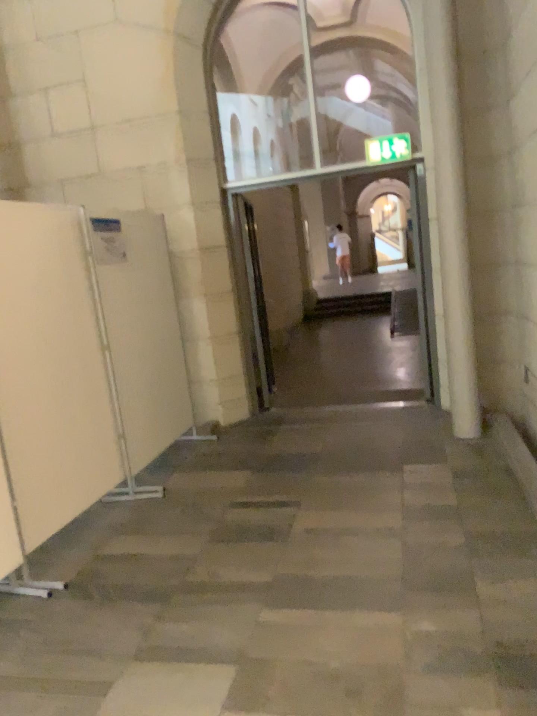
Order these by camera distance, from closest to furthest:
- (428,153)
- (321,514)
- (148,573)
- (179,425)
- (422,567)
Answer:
(422,567) < (148,573) < (321,514) < (428,153) < (179,425)

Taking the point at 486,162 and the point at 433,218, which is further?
the point at 486,162

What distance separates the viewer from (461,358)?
14.4ft

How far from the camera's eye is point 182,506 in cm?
371

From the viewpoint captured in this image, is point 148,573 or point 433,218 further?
point 433,218

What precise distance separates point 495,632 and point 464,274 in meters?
2.68

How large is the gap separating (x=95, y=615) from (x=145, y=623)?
0.26 metres

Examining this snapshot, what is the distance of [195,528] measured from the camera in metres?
3.38

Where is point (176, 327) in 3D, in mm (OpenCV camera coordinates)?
(-789, -242, 4957)

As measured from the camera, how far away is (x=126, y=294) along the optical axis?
412cm

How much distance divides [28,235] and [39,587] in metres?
1.83

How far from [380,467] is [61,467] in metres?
2.05

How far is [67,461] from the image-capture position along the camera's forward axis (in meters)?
3.38

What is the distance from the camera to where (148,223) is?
4602 millimetres

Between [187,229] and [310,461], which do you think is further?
[187,229]

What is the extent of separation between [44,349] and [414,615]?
230 centimetres

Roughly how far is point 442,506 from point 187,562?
1.43 meters

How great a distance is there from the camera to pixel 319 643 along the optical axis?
7.41 feet

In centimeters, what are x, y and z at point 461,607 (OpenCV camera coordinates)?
(78, 102, 238)

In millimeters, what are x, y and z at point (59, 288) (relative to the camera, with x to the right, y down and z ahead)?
(-1224, -394, 3404)

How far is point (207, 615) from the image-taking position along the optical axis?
252cm

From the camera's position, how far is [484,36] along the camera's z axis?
12.8 feet

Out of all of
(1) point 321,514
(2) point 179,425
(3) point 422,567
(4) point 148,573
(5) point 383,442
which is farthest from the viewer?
(2) point 179,425
